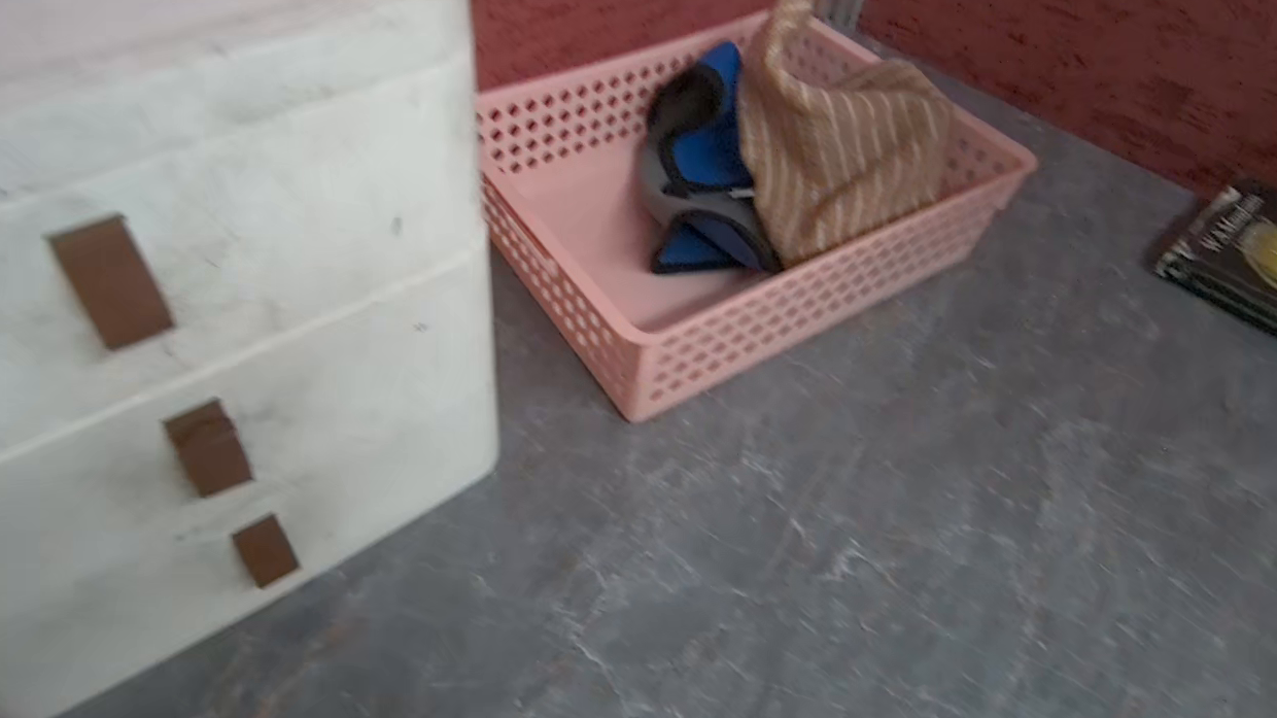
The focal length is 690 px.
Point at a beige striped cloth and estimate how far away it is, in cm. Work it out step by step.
Position in the image: (846, 151)
Opposite edges: (741, 147), (914, 67)
Apparent span = √((914 − 741)² + (147 − 67)²) = 191 px
Real span ≈ 13.7 cm
Distance = focal length × real span / apparent span = 690 × 13.7 / 191 = 49.5 cm
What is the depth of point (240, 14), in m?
0.20
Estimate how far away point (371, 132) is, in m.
0.23
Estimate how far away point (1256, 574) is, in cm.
37.8
